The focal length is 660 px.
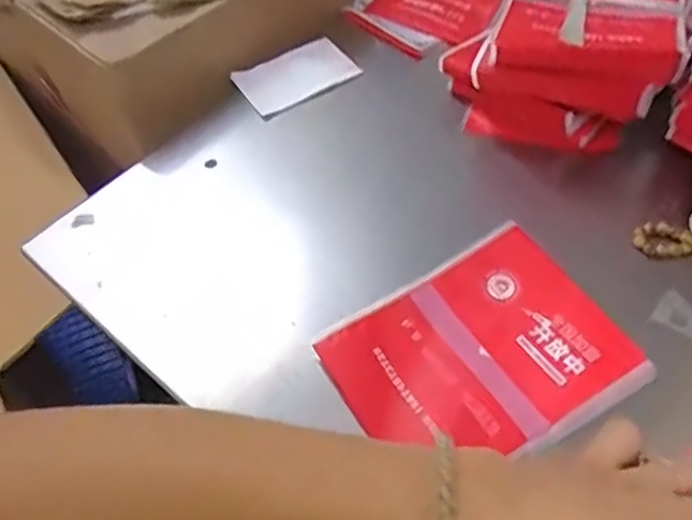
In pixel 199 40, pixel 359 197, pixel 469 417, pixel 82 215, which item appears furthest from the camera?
pixel 359 197

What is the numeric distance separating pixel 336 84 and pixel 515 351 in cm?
29.6

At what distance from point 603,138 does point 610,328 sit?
0.170 metres

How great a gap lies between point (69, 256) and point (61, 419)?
24.3 cm

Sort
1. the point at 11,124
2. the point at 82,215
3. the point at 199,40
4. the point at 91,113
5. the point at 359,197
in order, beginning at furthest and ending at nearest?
1. the point at 11,124
2. the point at 91,113
3. the point at 359,197
4. the point at 199,40
5. the point at 82,215

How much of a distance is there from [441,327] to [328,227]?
9.54 inches

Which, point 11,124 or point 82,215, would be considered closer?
point 82,215

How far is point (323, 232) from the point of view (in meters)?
0.627

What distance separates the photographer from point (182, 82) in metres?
0.594

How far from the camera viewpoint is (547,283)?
1.376 ft

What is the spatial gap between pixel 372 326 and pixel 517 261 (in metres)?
0.104

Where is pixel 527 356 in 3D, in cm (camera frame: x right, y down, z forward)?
(10.8, 5.7, 39.4)

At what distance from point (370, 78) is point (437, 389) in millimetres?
312

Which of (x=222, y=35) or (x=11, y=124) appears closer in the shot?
(x=222, y=35)

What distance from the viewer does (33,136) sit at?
3.419ft

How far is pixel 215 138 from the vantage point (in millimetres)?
549

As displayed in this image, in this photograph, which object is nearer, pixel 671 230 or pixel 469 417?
pixel 469 417

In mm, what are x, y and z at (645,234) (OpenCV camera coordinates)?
(199, -17, 439)

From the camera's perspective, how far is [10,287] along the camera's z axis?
1.281 meters

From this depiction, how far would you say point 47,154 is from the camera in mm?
1102

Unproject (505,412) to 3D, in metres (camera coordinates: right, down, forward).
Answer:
(0.090, 0.086, 0.373)

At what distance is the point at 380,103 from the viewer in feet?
1.956

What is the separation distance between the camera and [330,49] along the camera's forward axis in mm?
583
